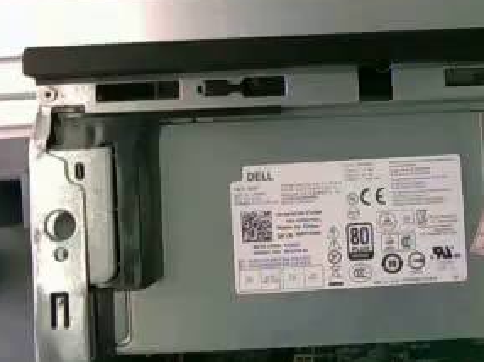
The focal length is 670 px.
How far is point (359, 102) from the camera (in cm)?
21.5
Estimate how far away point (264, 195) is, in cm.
22.2
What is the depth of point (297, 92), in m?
0.21
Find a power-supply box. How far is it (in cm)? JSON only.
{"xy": [319, 225], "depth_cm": 22.2}
